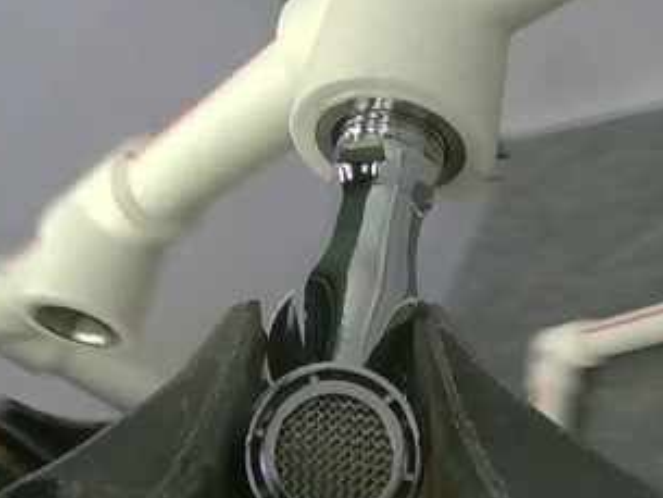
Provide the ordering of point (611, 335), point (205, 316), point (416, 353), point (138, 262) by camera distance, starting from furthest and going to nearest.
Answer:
point (205, 316)
point (611, 335)
point (138, 262)
point (416, 353)

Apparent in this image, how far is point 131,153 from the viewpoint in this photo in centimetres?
25.2

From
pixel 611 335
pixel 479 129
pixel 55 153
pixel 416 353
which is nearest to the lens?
pixel 416 353

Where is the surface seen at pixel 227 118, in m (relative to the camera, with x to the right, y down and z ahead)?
(-0.026, -0.033, 0.211)

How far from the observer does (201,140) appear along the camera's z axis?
222mm

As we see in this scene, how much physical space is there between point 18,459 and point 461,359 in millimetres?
279

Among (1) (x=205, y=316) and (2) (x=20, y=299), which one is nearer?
(2) (x=20, y=299)

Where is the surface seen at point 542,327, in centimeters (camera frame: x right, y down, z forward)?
(16.9, 6.2, 68.1)

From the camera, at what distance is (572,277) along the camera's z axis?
684 mm

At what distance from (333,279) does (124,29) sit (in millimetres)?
670

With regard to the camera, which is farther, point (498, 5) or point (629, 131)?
point (629, 131)

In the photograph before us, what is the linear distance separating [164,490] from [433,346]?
2.12 inches

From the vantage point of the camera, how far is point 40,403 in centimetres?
69.6

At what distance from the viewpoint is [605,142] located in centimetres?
74.4

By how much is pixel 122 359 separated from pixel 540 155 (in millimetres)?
534

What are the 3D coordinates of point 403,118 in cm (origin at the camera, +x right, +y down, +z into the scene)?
(1.2, -2.2, 14.3)

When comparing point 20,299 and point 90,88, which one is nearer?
point 20,299

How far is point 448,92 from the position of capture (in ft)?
0.463

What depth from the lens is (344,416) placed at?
0.109m

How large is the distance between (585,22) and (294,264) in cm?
34.5

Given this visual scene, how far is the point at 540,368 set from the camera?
24.12 inches

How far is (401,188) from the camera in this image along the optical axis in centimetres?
14.2
